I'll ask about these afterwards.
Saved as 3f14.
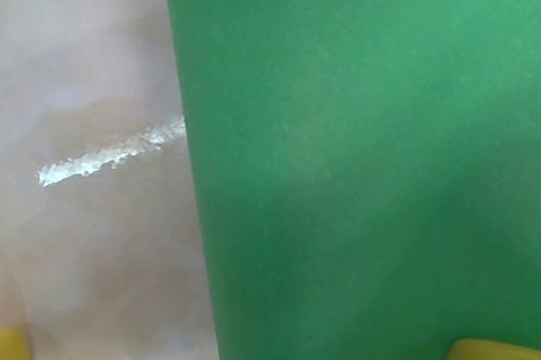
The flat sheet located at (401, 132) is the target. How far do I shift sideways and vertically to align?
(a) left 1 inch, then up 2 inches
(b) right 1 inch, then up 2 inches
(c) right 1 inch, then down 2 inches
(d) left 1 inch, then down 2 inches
b

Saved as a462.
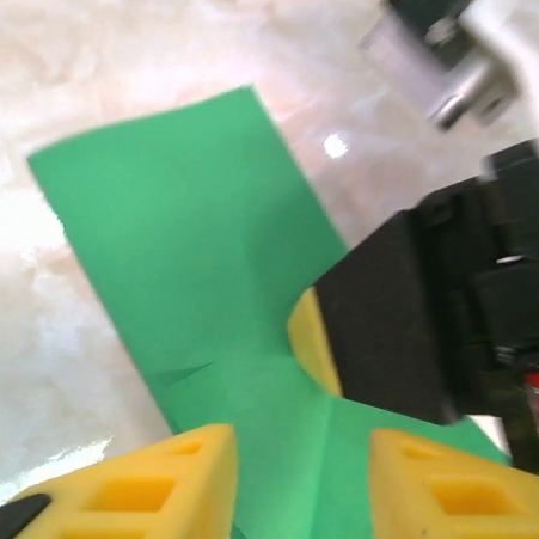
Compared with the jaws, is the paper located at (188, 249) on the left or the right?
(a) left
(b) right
a

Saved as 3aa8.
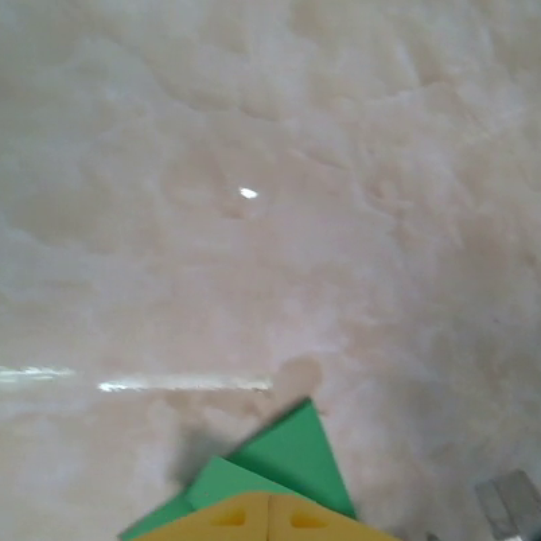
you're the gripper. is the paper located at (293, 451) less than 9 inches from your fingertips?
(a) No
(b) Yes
b

